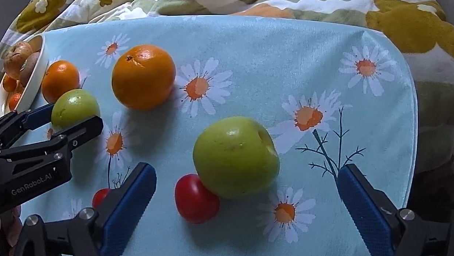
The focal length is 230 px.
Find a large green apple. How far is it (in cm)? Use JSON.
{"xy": [235, 156], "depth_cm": 11.8}
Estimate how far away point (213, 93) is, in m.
0.193
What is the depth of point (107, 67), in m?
0.233
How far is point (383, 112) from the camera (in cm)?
15.4
